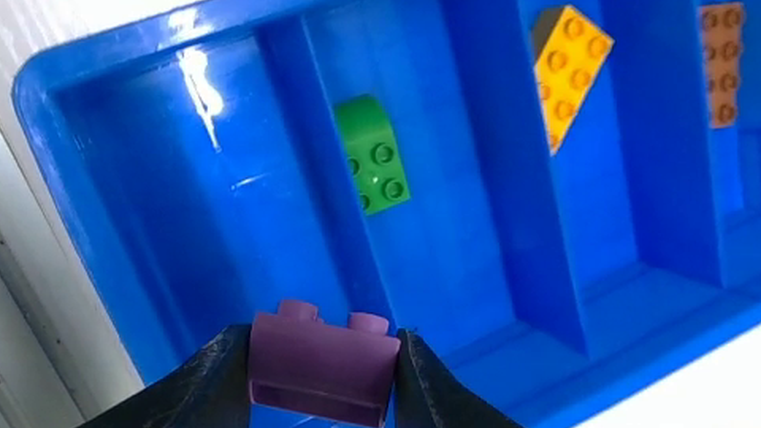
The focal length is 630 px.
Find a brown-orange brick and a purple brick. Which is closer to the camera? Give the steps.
Brown-orange brick: pixel (722, 61), depth ~ 31.8 cm
Purple brick: pixel (321, 363), depth ~ 13.5 cm
Compare the depths: 13.5 < 31.8
Answer: purple brick
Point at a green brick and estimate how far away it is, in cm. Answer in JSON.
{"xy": [376, 156], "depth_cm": 25.8}
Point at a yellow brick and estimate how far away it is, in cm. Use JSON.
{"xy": [569, 59], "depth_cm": 27.8}
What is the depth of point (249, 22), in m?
0.176
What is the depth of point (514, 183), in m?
0.276
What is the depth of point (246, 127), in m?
0.260
